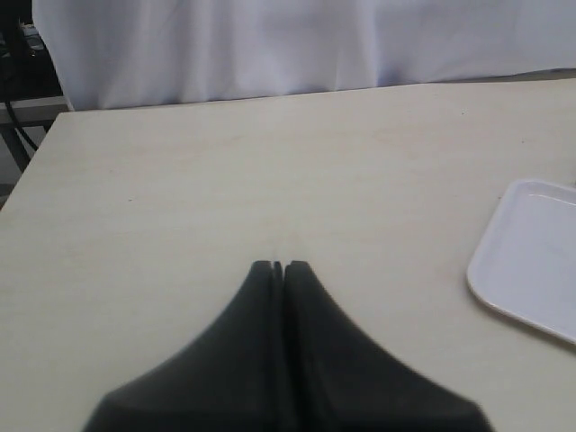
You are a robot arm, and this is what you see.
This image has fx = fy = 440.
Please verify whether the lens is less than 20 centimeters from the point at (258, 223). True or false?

False

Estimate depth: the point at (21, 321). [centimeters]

34.9 centimeters

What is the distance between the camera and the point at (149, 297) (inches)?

14.1 inches

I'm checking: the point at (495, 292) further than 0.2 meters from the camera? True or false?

True

